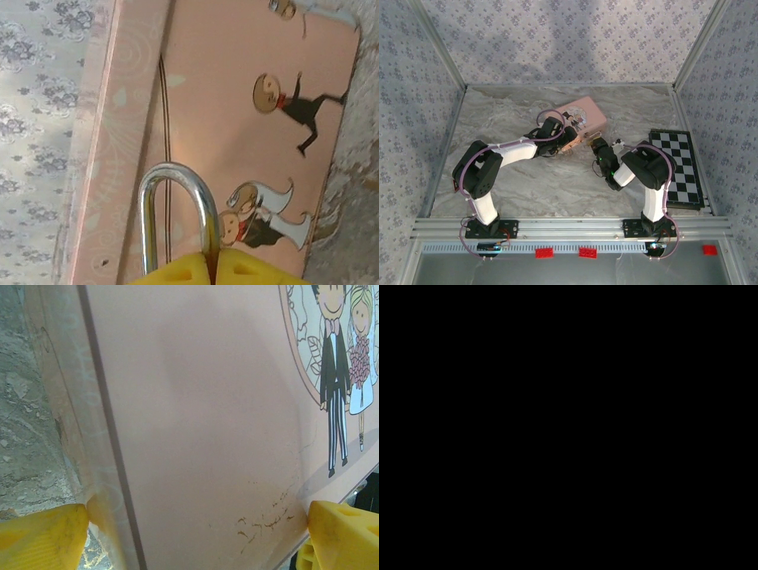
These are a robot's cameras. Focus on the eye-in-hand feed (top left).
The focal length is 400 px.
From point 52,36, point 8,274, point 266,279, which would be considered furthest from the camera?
point 8,274

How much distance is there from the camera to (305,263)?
0.485ft

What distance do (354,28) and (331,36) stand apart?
0.011m

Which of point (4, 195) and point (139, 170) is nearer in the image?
point (139, 170)

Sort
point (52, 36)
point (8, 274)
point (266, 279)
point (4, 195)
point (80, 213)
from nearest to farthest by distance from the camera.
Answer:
point (266, 279) → point (80, 213) → point (52, 36) → point (4, 195) → point (8, 274)

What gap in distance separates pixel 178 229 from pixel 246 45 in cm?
6.3

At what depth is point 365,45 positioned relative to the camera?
0.437 ft

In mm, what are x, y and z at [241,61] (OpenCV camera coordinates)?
(17, -26, 124)

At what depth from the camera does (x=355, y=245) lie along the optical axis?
0.126m

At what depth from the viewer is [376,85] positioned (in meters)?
0.126

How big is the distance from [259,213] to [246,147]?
2.5 cm

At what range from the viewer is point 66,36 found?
451 mm

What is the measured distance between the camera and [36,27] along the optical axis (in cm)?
44.1

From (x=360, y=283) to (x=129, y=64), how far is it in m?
0.097

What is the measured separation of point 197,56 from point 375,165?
0.215 feet

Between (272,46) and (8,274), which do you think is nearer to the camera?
(272,46)

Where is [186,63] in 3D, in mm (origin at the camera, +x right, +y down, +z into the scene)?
(-1, -24, 119)

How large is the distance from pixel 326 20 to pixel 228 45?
0.038m

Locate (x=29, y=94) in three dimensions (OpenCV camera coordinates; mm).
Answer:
(-198, -60, 495)

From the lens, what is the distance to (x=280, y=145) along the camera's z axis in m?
0.134

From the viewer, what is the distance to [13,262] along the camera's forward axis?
0.701 meters

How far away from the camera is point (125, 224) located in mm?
123

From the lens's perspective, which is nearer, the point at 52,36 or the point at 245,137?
the point at 245,137
